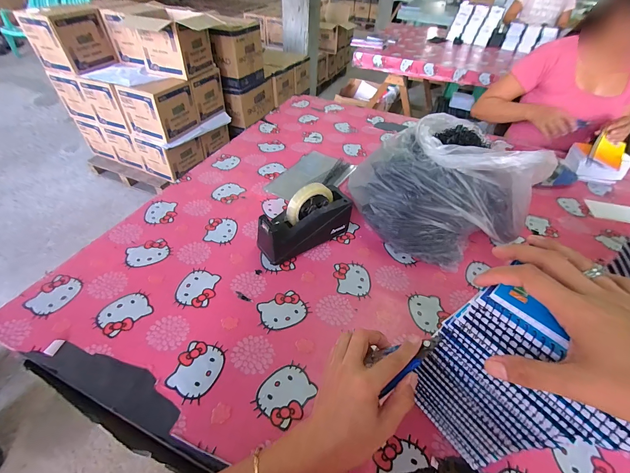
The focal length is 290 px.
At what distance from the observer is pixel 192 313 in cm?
53.0

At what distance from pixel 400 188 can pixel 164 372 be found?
1.776ft

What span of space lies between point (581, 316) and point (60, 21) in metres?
3.001

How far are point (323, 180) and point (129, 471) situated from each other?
131.8 cm

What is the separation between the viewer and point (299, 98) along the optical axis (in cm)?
132.6

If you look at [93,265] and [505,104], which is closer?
[93,265]

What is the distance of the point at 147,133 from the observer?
6.744ft

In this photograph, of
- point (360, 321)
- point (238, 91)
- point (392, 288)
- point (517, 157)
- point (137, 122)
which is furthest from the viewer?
point (238, 91)

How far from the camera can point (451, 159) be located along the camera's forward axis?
0.520 metres

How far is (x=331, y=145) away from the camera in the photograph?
3.317ft

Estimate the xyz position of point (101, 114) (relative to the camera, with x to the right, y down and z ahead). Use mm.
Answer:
(-1626, -930, 2220)

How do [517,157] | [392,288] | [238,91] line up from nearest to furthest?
[517,157] → [392,288] → [238,91]

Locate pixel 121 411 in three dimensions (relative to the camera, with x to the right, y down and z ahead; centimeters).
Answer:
(-28.1, 25.4, 42.2)

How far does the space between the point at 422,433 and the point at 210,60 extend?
2.556 metres

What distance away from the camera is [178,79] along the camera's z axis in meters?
1.976

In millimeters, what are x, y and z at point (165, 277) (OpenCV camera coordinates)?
(-299, 82, 584)

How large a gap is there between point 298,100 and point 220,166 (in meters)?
0.627

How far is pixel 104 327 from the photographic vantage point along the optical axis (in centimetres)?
50.1

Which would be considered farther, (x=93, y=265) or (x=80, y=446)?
(x=80, y=446)

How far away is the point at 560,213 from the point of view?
81.5 cm

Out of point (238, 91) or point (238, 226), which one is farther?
point (238, 91)

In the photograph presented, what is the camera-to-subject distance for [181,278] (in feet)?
1.901

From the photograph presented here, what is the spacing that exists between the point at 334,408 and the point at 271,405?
181 mm
